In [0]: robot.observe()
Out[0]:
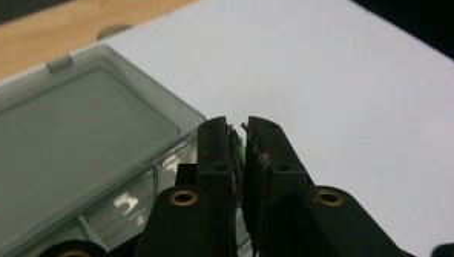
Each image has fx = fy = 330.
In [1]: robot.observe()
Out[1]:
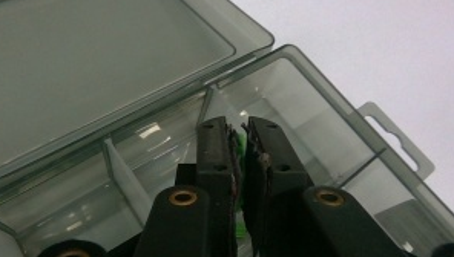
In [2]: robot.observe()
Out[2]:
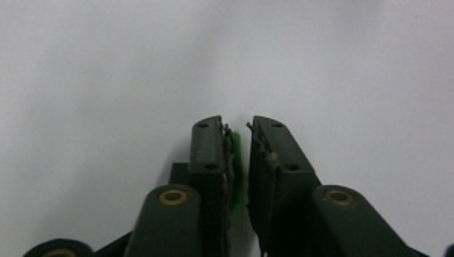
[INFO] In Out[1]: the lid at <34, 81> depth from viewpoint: 15.6 cm.
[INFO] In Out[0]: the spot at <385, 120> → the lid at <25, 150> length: 28.6 cm.
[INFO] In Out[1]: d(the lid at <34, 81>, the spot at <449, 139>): 23.7 cm.
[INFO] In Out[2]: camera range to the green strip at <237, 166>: 9.6 cm.
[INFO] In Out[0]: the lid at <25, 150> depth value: 21.3 cm.
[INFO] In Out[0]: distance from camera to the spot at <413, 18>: 45.3 cm.
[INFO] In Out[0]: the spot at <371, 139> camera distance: 28.1 cm.
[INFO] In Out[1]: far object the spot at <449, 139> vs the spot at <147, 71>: The spot at <449, 139>.
